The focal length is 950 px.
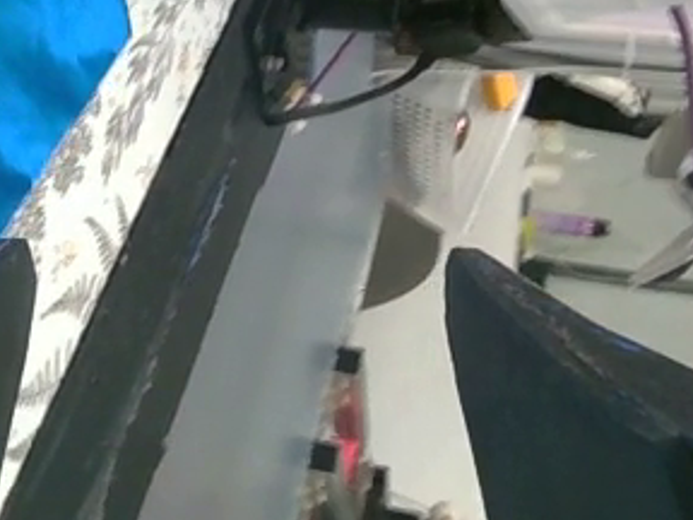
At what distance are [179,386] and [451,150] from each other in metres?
0.61

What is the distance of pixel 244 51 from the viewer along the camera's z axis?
1.697 feet

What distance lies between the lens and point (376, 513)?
1161mm

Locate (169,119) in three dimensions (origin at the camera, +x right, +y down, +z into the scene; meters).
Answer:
(-0.081, -0.064, 0.422)

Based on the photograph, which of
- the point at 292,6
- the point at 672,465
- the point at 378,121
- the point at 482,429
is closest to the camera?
the point at 672,465

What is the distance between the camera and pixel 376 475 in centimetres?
118.0

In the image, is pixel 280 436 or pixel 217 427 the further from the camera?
pixel 280 436

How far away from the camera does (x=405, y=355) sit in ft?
7.29

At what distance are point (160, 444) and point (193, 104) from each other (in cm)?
16.7

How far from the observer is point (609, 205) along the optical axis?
3.11 m

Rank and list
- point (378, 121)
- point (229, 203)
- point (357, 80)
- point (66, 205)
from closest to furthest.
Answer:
point (66, 205) < point (229, 203) < point (357, 80) < point (378, 121)

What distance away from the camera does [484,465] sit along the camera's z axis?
0.412 feet

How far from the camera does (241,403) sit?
62.0 centimetres

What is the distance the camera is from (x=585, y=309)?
3155 millimetres

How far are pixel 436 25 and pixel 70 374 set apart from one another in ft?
1.02

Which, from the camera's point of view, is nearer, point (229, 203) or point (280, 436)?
point (229, 203)

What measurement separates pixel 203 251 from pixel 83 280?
144mm

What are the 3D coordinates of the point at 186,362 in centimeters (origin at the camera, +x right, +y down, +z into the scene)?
(-8.4, 5.3, 49.6)

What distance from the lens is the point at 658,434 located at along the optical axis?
7.9cm

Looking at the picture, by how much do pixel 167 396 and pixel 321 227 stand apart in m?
0.35

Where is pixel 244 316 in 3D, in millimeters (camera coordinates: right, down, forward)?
(-65, 35, 596)

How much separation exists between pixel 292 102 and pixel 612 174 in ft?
8.67
